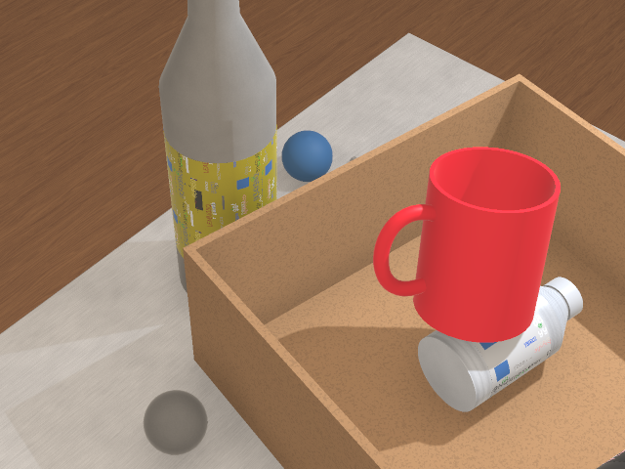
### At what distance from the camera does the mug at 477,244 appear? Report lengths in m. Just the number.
0.637

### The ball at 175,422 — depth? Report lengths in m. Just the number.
0.673

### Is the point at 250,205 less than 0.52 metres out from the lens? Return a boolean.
False

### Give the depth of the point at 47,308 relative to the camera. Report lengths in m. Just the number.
0.785

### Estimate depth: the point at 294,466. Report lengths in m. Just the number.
0.675

